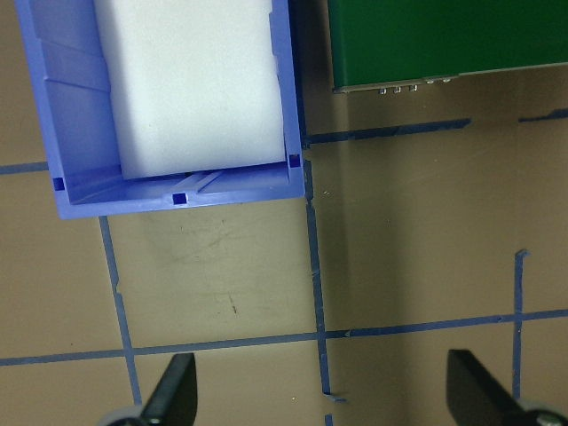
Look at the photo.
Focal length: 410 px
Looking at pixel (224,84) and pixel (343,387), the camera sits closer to pixel (224,84).
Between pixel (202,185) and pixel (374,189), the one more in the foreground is pixel (202,185).
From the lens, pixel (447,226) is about 47.5 centimeters away.
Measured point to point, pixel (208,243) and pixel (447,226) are 28.0 centimeters apart.
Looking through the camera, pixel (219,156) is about 42.9 centimeters away.
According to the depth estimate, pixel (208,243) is 48.5 centimeters from the camera.
